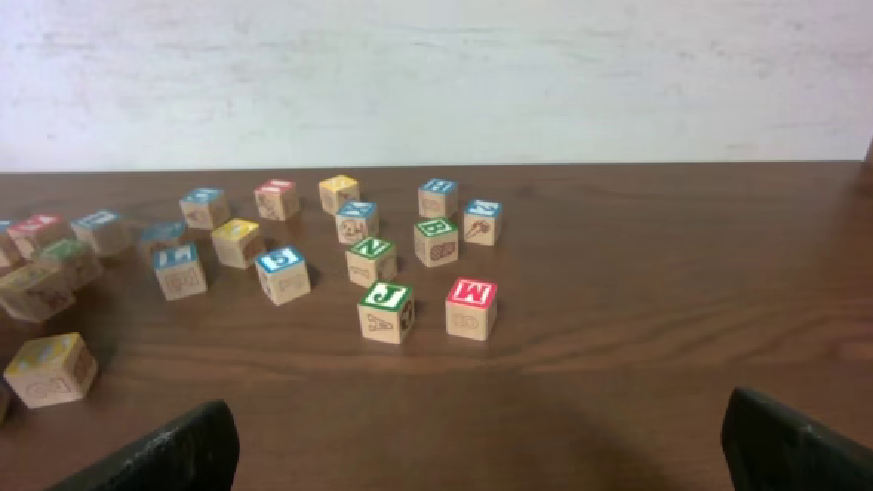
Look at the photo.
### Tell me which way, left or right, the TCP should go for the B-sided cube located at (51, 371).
left

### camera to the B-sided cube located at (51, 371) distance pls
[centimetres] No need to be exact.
28 centimeters

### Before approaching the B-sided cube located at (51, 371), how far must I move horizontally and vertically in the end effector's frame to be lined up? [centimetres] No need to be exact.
24 centimeters to the left / 10 centimeters down

